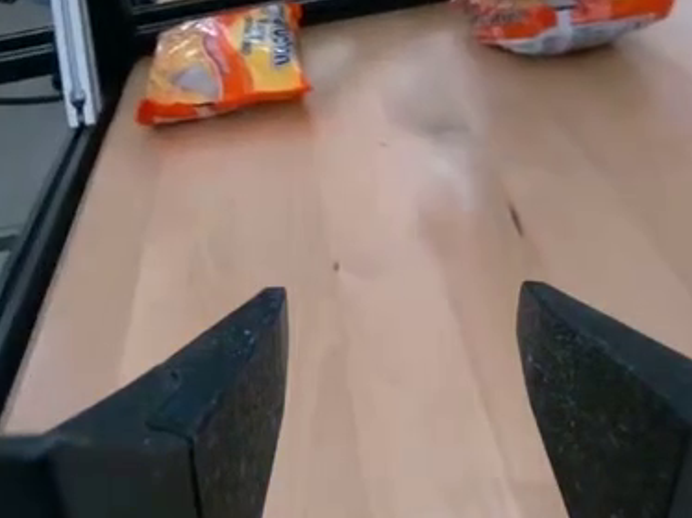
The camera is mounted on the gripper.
The horizontal and vertical correction to target the orange Maruchan chicken packet at (226,67) is ninety millimetres to the left and nine millimetres up.
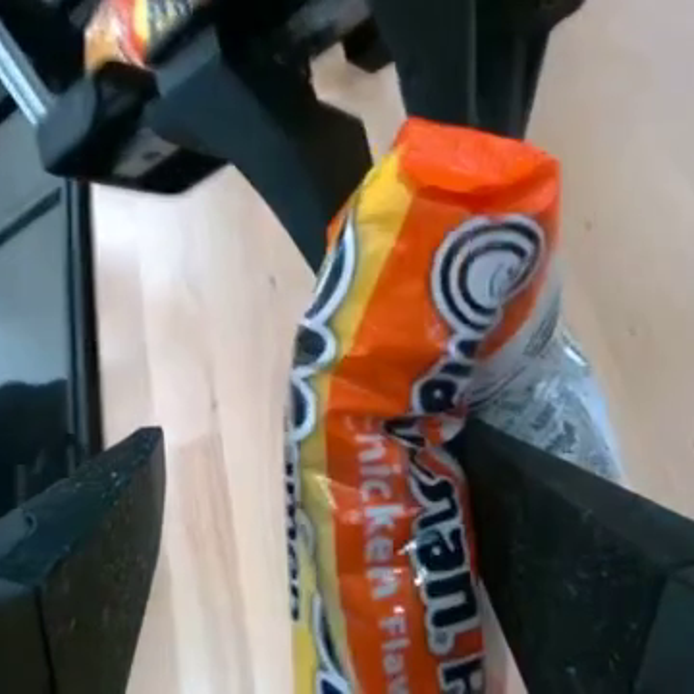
The horizontal and vertical correction to target the orange Maruchan chicken packet at (436,292) is fourteen millimetres to the right and thirty-three millimetres up.
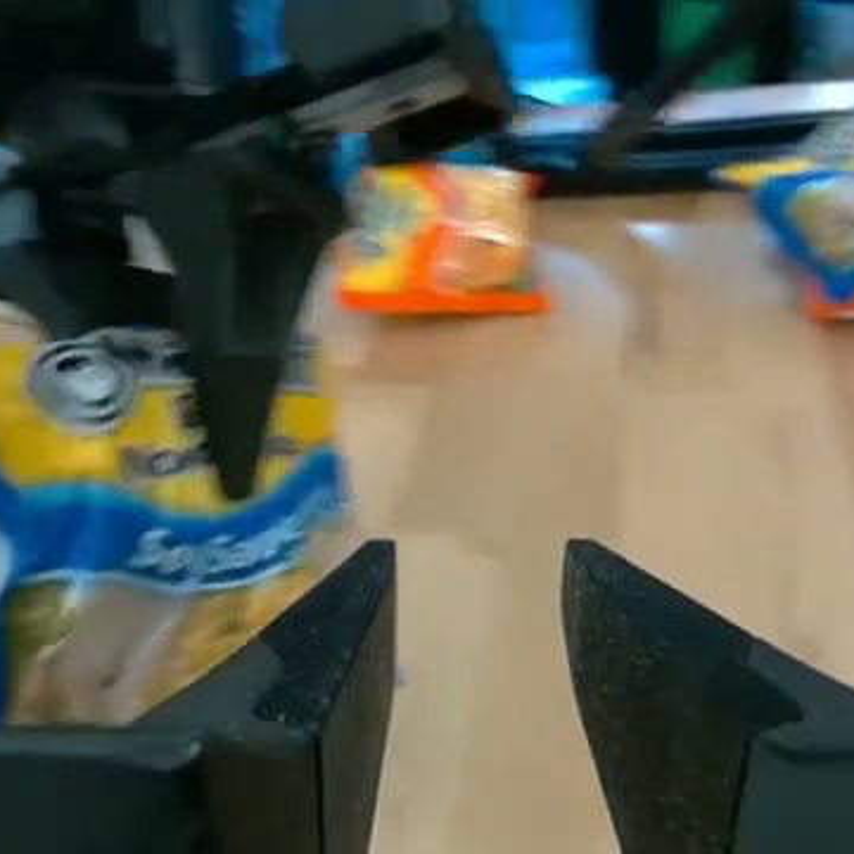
The horizontal and vertical correction to target the blue-yellow packet at (153,570) is sixty-six millimetres to the left and thirty-one millimetres down.
